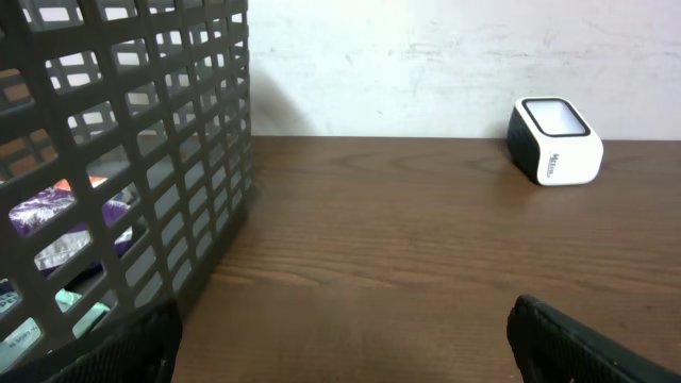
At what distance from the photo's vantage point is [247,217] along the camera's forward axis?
40.9cm

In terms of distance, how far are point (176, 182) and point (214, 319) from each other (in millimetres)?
124

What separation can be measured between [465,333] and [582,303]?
115 mm

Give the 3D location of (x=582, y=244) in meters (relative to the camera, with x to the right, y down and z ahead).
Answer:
(0.257, 0.056, 0.367)

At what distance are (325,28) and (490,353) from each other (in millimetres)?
480

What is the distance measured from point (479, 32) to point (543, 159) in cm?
22.0

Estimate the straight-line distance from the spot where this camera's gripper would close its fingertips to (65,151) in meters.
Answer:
0.136

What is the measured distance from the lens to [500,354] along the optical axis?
259 mm

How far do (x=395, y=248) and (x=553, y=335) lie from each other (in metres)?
0.290

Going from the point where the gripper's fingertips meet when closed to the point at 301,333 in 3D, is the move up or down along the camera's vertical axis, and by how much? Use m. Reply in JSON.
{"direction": "down", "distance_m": 0.080}

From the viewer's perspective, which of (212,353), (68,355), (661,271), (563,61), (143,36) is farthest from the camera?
(563,61)

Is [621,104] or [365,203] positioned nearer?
[365,203]

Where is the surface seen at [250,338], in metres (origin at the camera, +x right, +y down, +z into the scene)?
(-0.073, 0.116, 0.272)

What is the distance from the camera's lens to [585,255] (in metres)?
0.351

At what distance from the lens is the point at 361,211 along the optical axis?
16.53 inches

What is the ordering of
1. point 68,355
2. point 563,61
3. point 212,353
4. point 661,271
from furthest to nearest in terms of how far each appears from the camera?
point 563,61 → point 661,271 → point 212,353 → point 68,355

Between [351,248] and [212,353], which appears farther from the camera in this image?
[351,248]

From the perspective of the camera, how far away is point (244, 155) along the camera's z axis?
36.8 cm

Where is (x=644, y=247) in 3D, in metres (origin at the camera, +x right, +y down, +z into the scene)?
(0.319, 0.058, 0.362)

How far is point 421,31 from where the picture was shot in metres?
0.525

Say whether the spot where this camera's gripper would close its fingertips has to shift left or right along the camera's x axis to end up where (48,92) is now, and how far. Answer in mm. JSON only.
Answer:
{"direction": "left", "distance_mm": 114}

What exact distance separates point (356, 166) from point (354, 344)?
0.295 meters

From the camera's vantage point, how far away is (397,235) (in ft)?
1.246

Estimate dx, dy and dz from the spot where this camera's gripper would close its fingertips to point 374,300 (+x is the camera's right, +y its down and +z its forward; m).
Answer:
(0.028, 0.062, 0.209)

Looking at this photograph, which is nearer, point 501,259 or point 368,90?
point 501,259

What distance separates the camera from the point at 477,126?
0.602 m

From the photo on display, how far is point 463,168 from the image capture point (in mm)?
514
